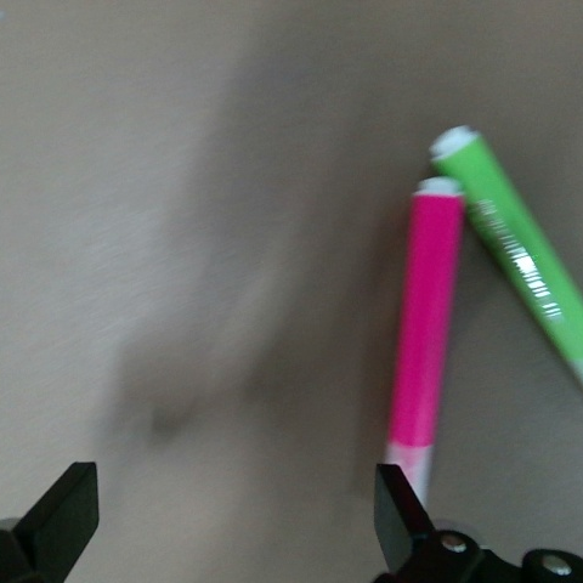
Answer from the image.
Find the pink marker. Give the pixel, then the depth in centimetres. (429, 315), 16.6 cm
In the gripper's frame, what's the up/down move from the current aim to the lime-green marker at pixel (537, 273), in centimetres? 7.0 cm up
